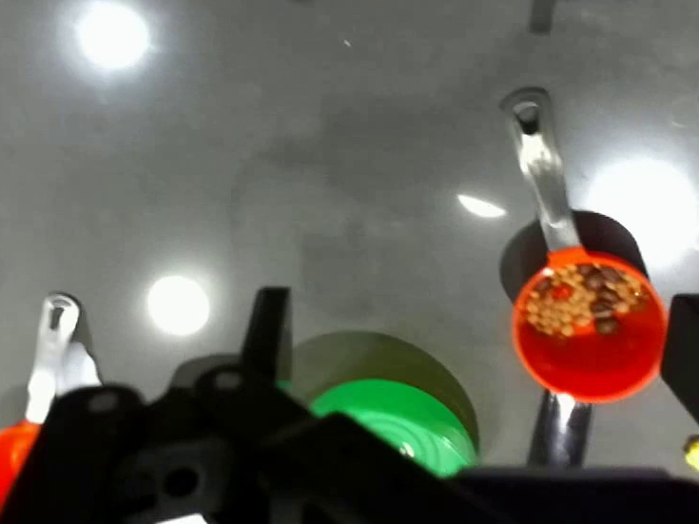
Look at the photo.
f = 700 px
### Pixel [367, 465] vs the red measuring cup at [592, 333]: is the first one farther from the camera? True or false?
false

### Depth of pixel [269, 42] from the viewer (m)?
Roughly 0.322 metres from the viewpoint.

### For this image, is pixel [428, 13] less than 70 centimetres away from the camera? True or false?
true

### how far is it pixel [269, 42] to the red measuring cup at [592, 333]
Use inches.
Looks like 7.9 inches.

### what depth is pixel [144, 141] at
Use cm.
35.7 centimetres, roughly.

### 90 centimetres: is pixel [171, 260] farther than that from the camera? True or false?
false

